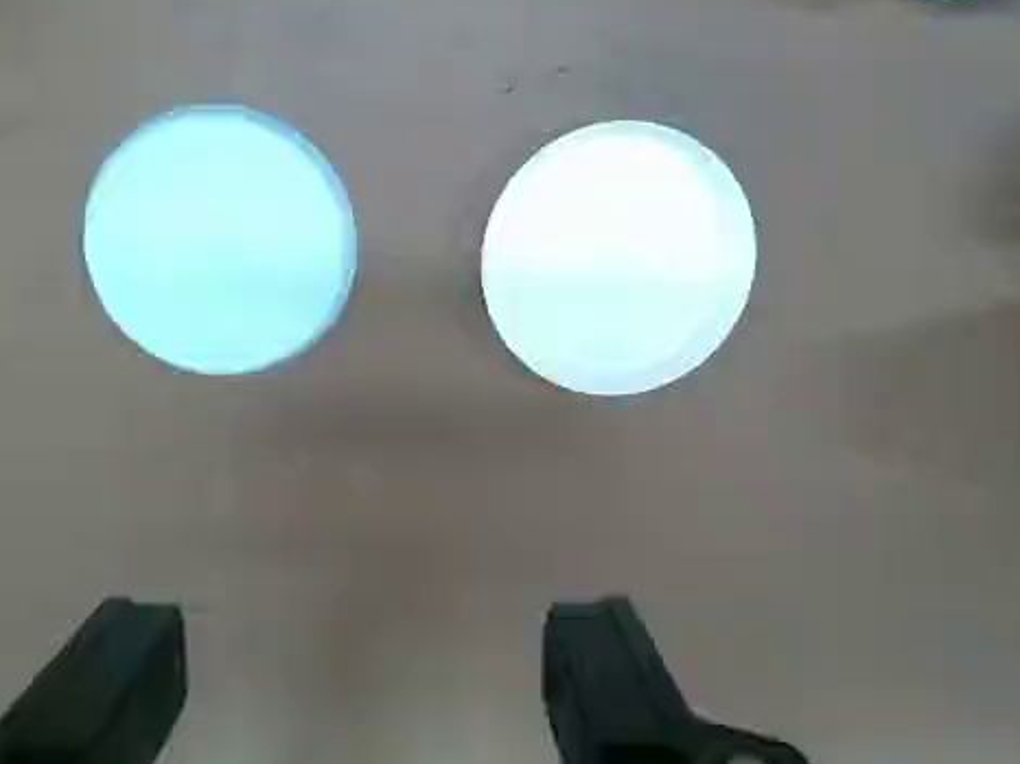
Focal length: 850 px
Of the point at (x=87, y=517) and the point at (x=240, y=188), the point at (x=240, y=188) is higher.
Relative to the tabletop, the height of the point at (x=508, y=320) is 1.6 cm.
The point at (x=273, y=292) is 2.5 cm above the tabletop.
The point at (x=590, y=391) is 1.5 cm above the tabletop.
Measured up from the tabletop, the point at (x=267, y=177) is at 2.4 cm.
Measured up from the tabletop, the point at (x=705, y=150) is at 2.6 cm.
